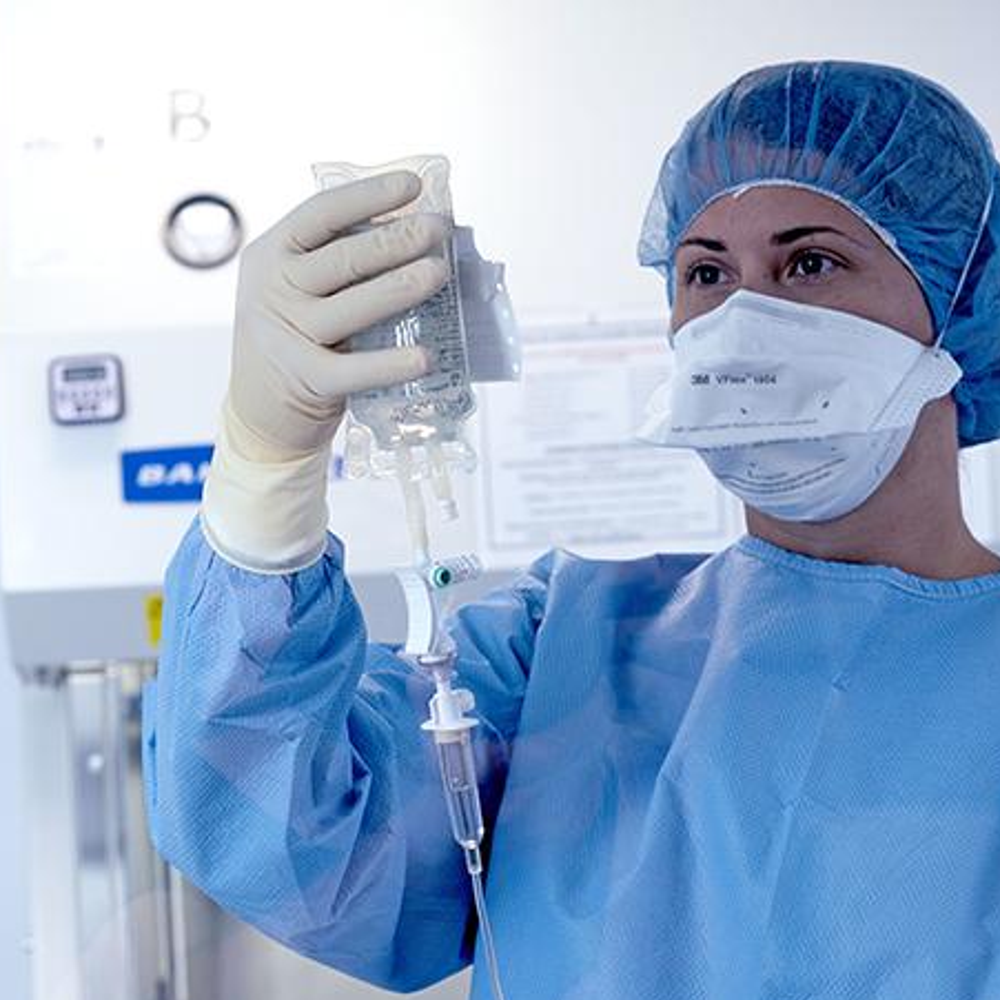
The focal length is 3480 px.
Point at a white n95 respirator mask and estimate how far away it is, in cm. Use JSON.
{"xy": [797, 402], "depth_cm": 173.9}
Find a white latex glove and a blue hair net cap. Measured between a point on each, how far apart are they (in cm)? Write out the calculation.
White latex glove: at (309, 362), depth ≈ 161.5 cm
Blue hair net cap: at (901, 198), depth ≈ 181.2 cm
Gap in the image plane ≈ 30.8 cm
Depth gap = 181.2 - 161.5 = 19.7 cm
Distance = sqrt(gap in the image plane^2 + depth gap^2) = sqrt(30.8^2 + 19.7^2) = 36.6 cm
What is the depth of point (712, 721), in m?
1.830
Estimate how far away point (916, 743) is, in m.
1.814
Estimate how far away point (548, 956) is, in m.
1.808
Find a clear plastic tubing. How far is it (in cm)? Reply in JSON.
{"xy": [471, 837], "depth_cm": 180.1}
